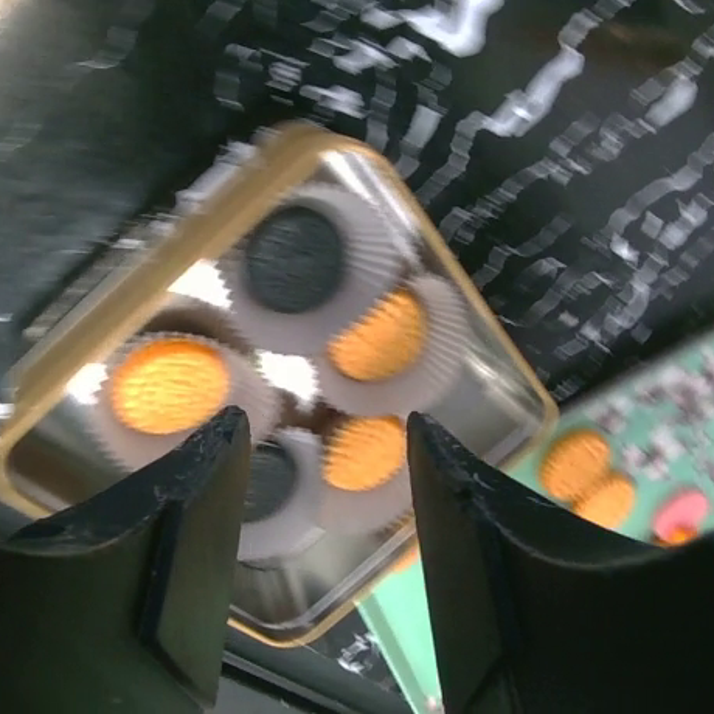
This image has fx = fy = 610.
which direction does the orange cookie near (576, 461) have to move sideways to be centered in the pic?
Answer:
Left.
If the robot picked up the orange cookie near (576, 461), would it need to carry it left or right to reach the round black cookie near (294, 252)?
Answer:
Left.
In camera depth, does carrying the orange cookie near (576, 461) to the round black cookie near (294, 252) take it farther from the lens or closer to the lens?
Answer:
Closer.
